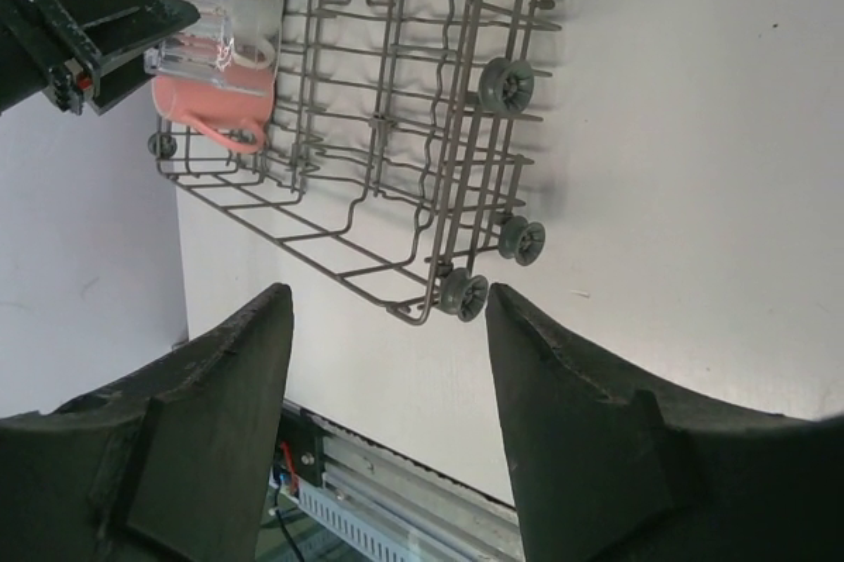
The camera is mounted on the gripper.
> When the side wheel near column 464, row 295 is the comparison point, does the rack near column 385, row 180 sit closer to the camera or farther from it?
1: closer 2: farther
2
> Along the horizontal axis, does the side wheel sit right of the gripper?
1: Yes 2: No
1
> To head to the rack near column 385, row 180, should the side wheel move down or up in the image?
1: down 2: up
2
